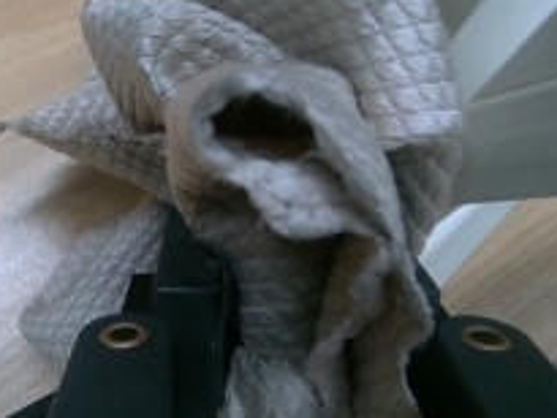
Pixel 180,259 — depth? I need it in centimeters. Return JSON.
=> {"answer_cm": 8.0}
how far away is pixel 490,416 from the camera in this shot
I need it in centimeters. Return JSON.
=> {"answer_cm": 6.1}
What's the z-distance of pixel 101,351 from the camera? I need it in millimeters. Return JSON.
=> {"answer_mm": 67}
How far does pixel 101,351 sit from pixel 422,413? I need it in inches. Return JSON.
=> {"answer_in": 1.6}
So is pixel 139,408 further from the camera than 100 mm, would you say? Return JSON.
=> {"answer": false}
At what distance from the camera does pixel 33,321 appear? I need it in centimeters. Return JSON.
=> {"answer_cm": 10.7}
